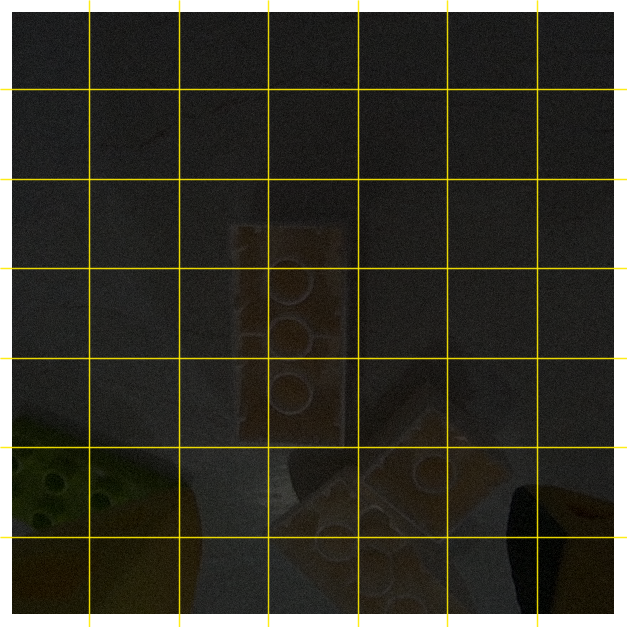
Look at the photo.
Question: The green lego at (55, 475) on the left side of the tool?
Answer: yes

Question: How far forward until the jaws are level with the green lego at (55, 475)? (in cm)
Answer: about 7.0 cm

